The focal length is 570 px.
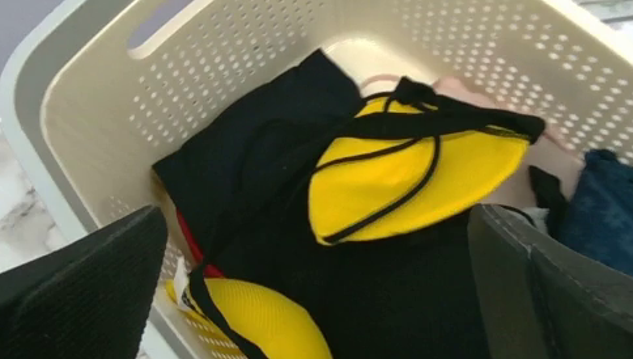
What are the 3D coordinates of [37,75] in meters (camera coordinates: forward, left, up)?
(0.288, 0.140, 0.053)

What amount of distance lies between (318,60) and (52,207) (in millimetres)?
256

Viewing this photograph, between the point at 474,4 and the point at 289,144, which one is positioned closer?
the point at 474,4

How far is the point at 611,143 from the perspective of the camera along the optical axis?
336 mm

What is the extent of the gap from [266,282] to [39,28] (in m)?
0.188

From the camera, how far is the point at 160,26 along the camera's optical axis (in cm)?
35.8

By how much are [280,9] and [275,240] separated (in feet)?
0.551

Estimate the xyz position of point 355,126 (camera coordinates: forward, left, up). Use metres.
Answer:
(0.383, -0.027, 0.036)

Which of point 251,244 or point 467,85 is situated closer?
point 251,244

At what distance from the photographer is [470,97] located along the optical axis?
16.12 inches

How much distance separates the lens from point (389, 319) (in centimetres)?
31.9

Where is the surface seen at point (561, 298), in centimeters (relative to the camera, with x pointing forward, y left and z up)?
(8.9, -3.9, -1.9)

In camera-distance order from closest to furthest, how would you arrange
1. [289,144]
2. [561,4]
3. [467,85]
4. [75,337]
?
1. [75,337]
2. [561,4]
3. [289,144]
4. [467,85]

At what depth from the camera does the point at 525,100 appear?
37.8 cm

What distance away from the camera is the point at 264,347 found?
281mm

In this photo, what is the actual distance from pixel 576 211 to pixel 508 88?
0.319 ft

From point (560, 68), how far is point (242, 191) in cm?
21.6

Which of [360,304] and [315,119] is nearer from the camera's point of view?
[360,304]

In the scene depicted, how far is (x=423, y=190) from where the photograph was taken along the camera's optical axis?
0.333m

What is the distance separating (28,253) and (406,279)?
0.307m

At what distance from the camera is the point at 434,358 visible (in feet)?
1.014

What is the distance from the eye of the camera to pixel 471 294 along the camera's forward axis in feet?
1.033

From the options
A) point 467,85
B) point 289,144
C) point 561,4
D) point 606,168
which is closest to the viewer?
point 561,4
